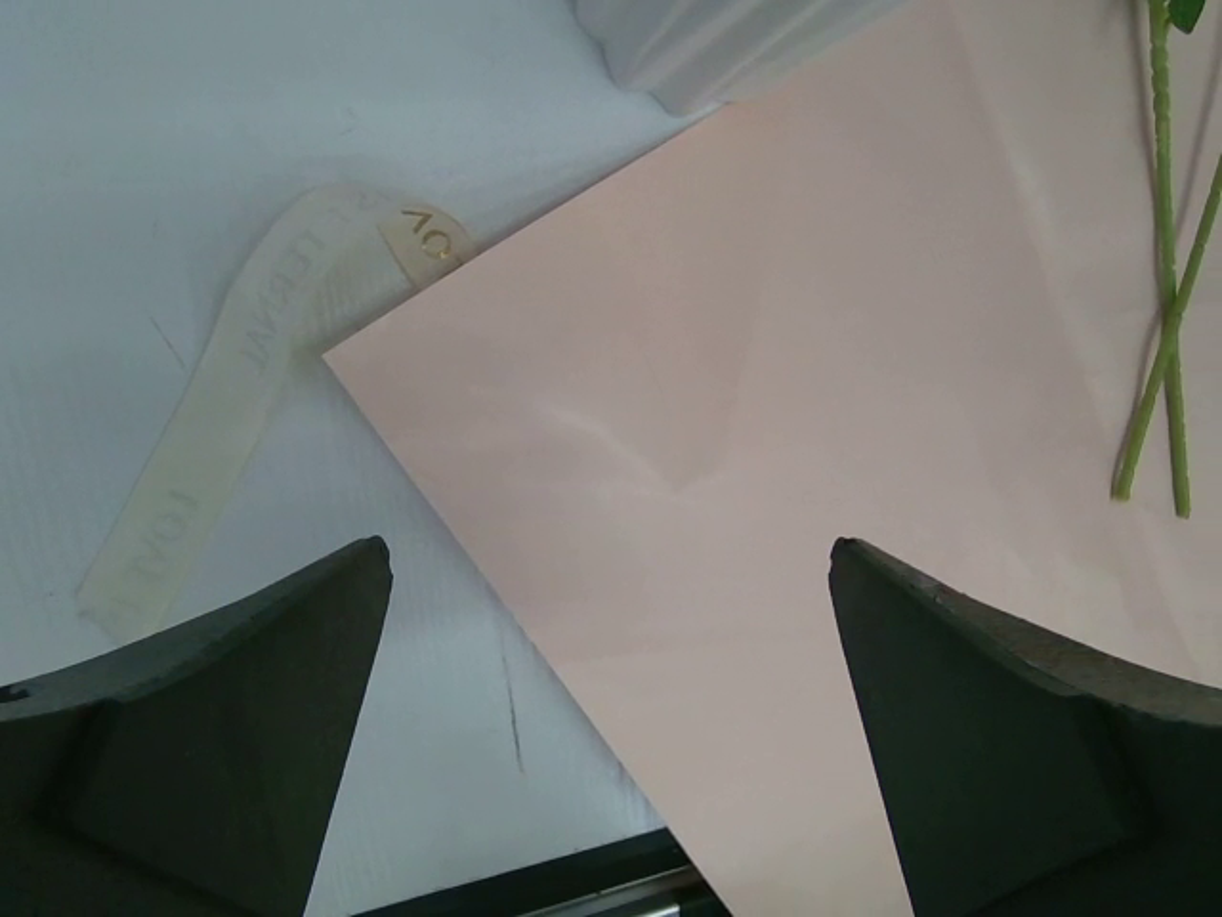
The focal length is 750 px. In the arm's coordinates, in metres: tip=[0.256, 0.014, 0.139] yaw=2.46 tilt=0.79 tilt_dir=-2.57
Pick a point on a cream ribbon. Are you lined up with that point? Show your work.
Cream ribbon: at (350, 249)
Where the gripper would land, going straight down: (506, 471)
Gap right in the picture ≈ -0.049 m
Gap up in the picture ≈ 0.075 m
Picture right, in the arm's axes = (cos(yaw), sin(yaw)) = (cos(2.46), sin(2.46)) = (-0.777, 0.630)
Picture up, in the arm's axes = (-sin(yaw), cos(yaw)) = (-0.630, -0.777)
Move = gap right × picture right + gap up × picture up = -0.049 × (-0.777, 0.630) + 0.075 × (-0.630, -0.777) = (-0.009, -0.089) m
Target = tip + move = (0.256, 0.014) + (-0.009, -0.089) = (0.247, -0.075) m
Distance to move = √((-0.009)² + (-0.089)²) = 0.089 m
Lined up (within 0.02 m)? 0.089 ≥ 0.02, so no
